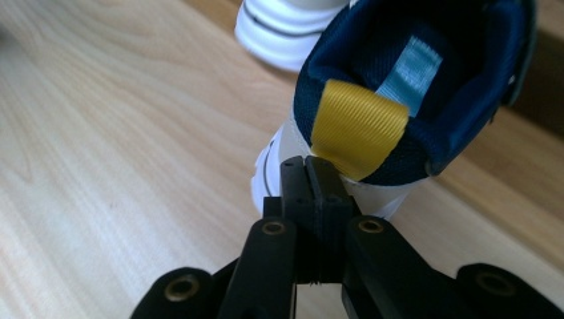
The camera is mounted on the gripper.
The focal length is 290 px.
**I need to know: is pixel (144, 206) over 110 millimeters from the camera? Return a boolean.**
True

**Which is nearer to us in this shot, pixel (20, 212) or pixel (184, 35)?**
Pixel (20, 212)

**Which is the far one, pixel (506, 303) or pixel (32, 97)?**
Pixel (32, 97)

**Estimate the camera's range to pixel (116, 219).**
Approximately 174 millimeters

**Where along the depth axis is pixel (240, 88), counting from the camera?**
Approximately 213 millimeters

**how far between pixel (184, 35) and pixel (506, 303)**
Approximately 254 millimeters

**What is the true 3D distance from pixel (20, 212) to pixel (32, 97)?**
Approximately 89 millimeters

